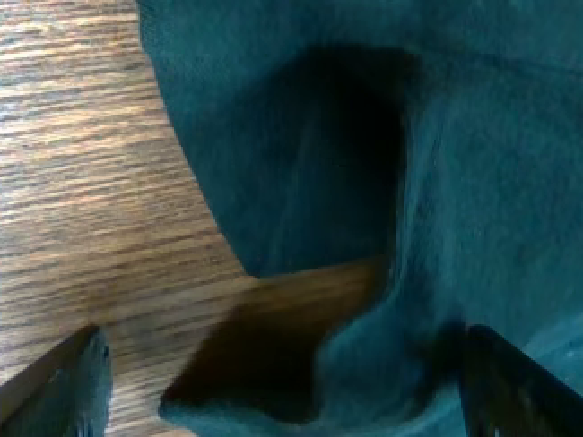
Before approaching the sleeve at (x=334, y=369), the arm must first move 0.009 meters to the right and 0.014 meters down.
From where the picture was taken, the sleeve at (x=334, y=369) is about 0.110 meters away.
